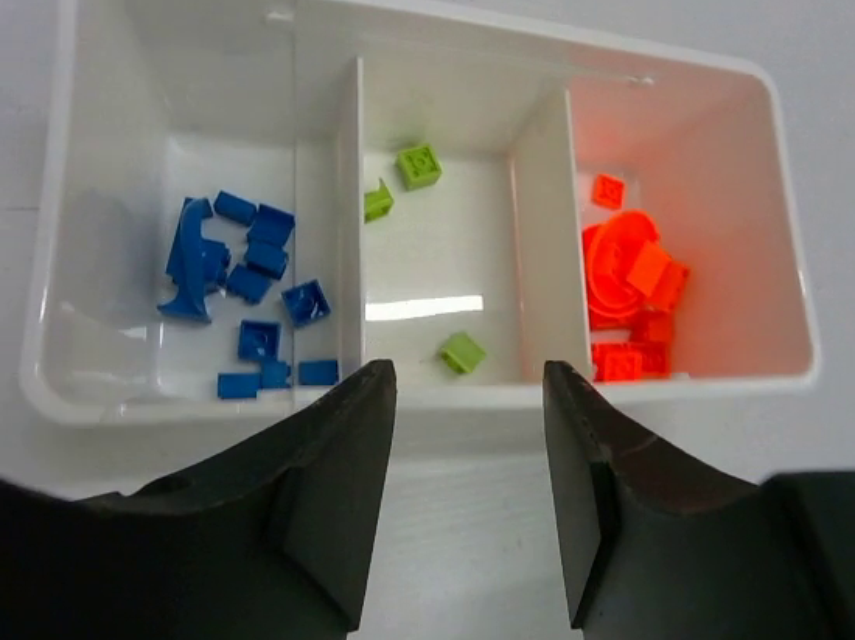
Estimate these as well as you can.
<question>Which way, left or right, should the tiny orange-red square plastic brick at (644, 275) be dragged across the image to reach the stray green brick at (420, 166)?</question>
<answer>left</answer>
<question>From what you can see on screen, is the tiny orange-red square plastic brick at (644, 275) up or down from the stray green brick at (420, 166)?</question>
<answer>down</answer>
